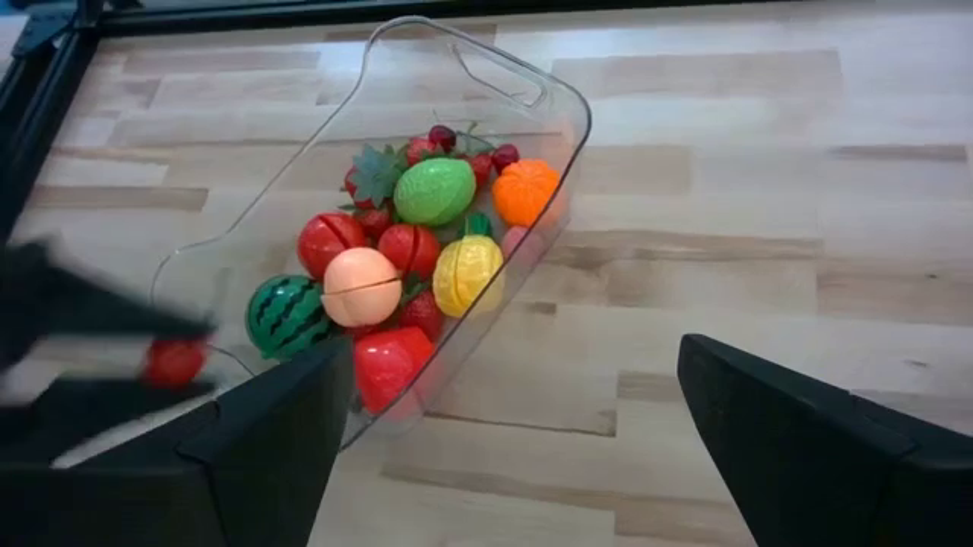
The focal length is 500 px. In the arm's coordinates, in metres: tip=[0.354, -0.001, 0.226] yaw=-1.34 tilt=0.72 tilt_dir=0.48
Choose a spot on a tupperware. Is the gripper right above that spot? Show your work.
Tupperware: pixel (455, 91)
Spot straight below the gripper: (576, 414)
Gap right in the picture ≈ -0.091 m
Gap up in the picture ≈ 0.273 m
Picture right, in the arm's axes = (cos(yaw), sin(yaw)) = (cos(-1.34), sin(-1.34)) = (0.229, -0.973)
Picture up, in the arm's axes = (-sin(yaw), cos(yaw)) = (0.973, 0.229)
Move = gap right × picture right + gap up × picture up = -0.091 × (0.229, -0.973) + 0.273 × (0.973, 0.229) = (0.245, 0.151) m
New position = tip + move = (0.354, -0.001) + (0.245, 0.151) = (0.599, 0.150) m
Distance to move = √(0.245² + 0.151²) = 0.288 m
Lined up (within 0.02 m)? 0.288 ≥ 0.02, so no
